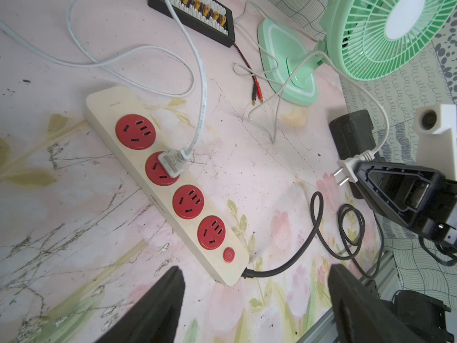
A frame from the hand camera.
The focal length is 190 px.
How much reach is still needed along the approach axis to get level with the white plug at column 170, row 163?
about 0.120 m

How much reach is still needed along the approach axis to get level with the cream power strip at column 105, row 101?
about 0.140 m

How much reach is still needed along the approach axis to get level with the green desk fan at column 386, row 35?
about 0.315 m

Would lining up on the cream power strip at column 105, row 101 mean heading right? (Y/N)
N

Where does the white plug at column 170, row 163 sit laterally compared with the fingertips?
left: 0.091 m

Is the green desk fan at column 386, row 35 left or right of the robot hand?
right

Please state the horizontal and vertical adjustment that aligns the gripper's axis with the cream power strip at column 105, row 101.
left: 0.153 m, up: 0.056 m

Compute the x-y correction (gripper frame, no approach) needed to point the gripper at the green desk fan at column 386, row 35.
right: 0.217 m, up: 0.126 m

